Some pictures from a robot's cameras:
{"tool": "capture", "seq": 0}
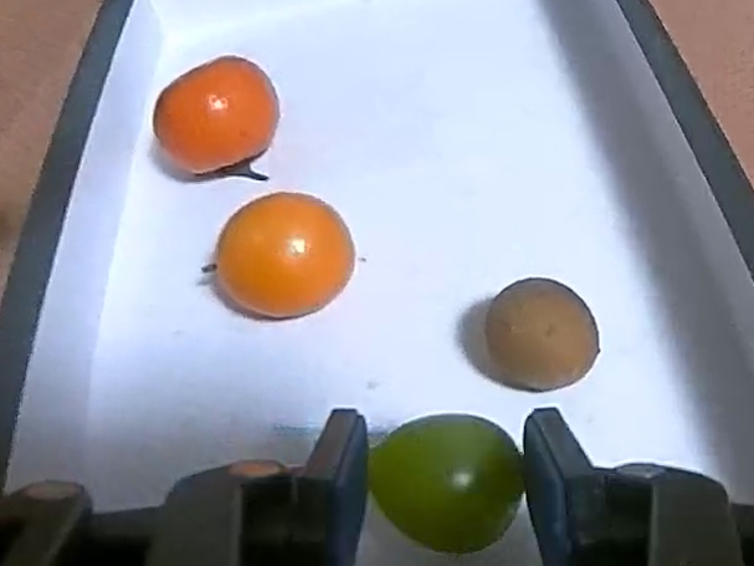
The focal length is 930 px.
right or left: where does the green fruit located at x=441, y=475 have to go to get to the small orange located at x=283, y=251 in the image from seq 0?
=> left
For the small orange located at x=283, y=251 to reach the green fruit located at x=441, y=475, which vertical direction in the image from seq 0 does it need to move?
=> down
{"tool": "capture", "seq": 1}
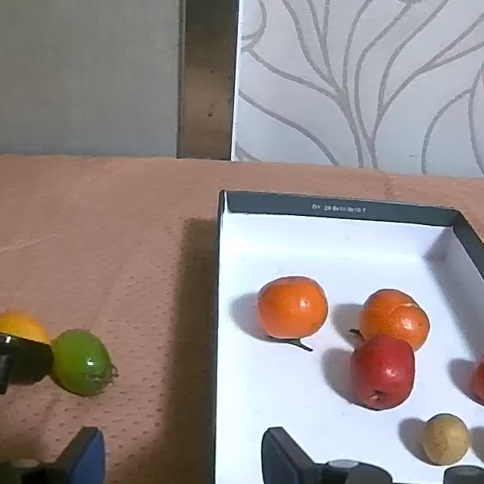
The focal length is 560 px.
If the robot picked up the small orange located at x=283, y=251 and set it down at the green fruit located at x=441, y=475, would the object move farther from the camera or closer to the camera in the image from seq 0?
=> closer
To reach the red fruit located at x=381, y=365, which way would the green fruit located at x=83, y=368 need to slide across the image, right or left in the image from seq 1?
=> right
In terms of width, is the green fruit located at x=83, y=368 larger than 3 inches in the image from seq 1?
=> no
